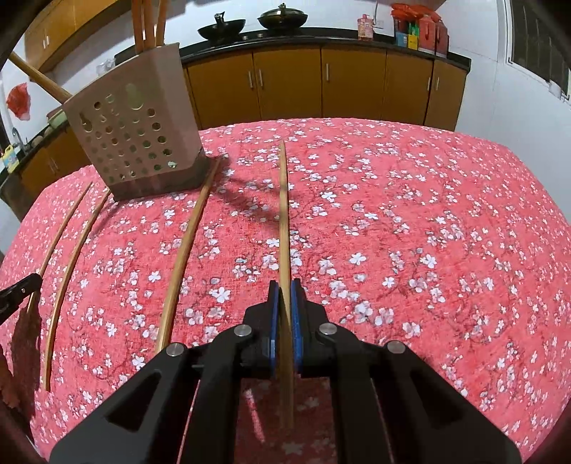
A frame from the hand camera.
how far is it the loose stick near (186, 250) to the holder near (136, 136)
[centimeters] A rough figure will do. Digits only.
12
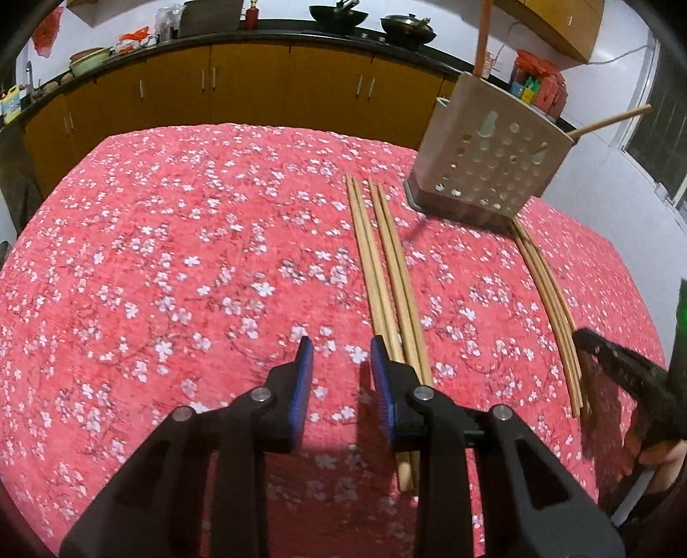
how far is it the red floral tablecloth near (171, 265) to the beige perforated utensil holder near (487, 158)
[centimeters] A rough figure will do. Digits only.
27
